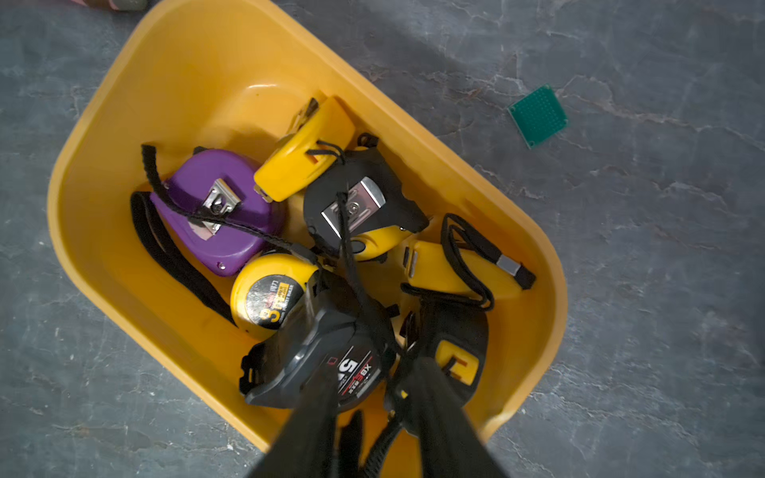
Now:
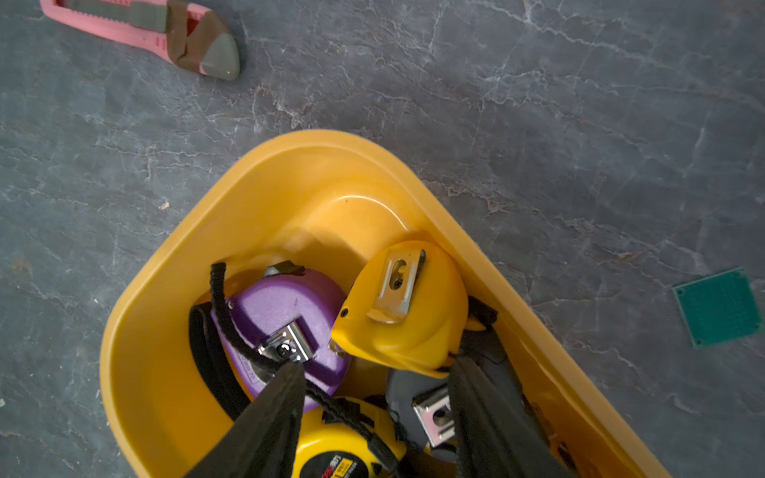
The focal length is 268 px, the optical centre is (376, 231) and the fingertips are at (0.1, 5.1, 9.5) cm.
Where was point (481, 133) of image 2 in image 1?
[354, 20]
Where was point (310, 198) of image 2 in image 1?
[225, 92]
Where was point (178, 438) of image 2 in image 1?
[131, 288]
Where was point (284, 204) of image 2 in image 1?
[198, 89]
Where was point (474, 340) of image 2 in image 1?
[359, 154]
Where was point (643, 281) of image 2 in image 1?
[488, 109]
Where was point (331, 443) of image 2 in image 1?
[268, 269]
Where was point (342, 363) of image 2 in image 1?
[269, 207]
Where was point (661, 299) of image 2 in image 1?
[502, 119]
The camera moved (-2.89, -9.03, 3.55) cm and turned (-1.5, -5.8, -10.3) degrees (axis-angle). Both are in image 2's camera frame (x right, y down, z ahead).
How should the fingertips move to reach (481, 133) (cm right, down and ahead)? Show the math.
Same point in image 1: (354, 20)
Lens distortion: small, but non-square pixels can throw off triangulation
Depth by eye ≈ 14.6 cm
Right of the camera ≈ 5.8 cm
Down from the camera ≈ -5.0 cm
From the fingertips = (right, down, depth) - fingertips = (5.8, -5.0, 14.6) - (0.1, 5.1, 9.5) = (5.7, -10.1, 5.1) cm
Is that point where the fingertips would close? no
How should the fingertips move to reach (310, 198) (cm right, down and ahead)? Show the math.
Same point in image 1: (225, 92)
Lens distortion: small
Without the rotation = (225, 92) rotated by (1.5, 5.8, 10.3) degrees = (283, 68)
Parallax in y = 68 - 198 = -130 px
Pixels from centre = 68 - 231 = -163 px
Depth = (focal length × move down - pixels from centre × move ahead) / parallax = (268 × (-9.03) - (-163) × 3.55) / (-130) = (-2420.04 - (-578.65)) / (-130) = -1841.39 / (-130) = 14.2 cm
Right of the camera = (x - centre x) × depth / focal length = (310 - 376) × 14.2 / 268 = -3.5 cm
Down from the camera = (y - centre y) × depth / focal length = (198 - 231) × 14.2 / 268 = -1.7 cm
From the fingertips = (right, down, depth) - fingertips = (-3.5, -1.7, 14.2) - (0.1, 5.1, 9.5) = (-3.6, -6.8, 4.7) cm
Is that point where the fingertips would close? no
